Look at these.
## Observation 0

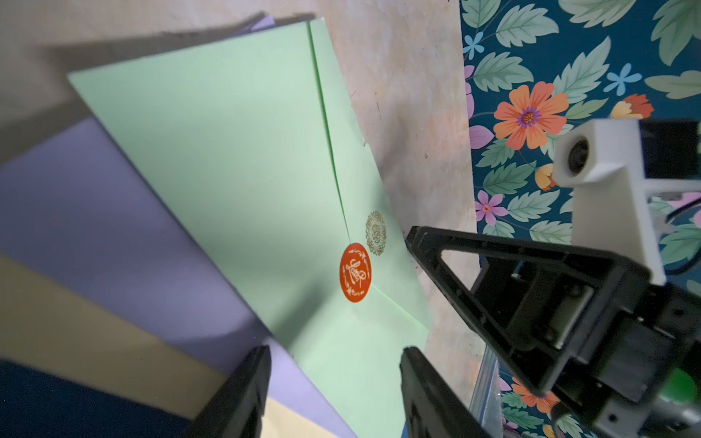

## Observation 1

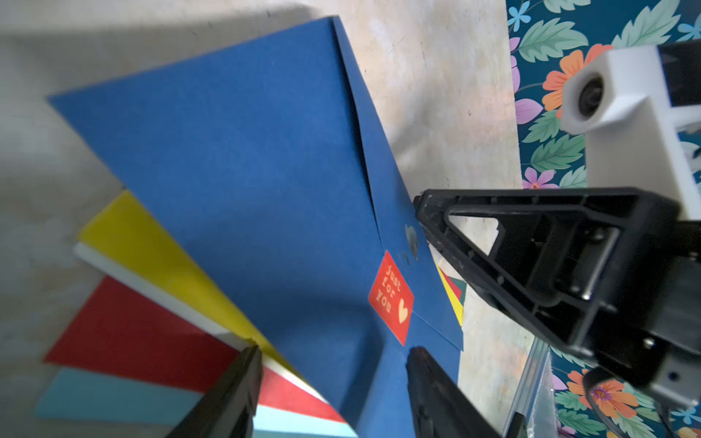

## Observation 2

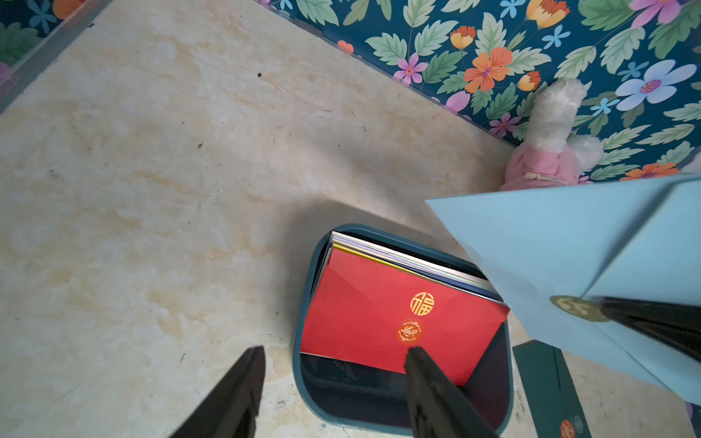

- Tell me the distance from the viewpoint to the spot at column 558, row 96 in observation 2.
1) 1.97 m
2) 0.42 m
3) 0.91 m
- 2) 0.42 m
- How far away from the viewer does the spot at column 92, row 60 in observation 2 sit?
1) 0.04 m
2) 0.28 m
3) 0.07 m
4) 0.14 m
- 2) 0.28 m
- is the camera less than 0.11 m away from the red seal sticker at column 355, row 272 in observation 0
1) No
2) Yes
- 1) No
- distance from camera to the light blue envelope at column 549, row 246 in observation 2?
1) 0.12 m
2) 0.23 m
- 1) 0.12 m
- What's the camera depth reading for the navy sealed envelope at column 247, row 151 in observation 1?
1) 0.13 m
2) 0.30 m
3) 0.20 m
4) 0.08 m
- 4) 0.08 m
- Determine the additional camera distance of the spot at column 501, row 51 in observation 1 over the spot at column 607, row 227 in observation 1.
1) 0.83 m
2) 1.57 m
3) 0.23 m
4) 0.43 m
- 3) 0.23 m
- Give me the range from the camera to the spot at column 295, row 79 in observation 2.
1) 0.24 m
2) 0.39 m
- 2) 0.39 m
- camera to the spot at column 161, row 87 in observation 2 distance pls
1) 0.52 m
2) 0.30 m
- 2) 0.30 m
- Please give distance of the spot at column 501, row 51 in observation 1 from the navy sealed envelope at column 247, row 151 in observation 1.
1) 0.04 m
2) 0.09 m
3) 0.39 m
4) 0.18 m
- 3) 0.39 m
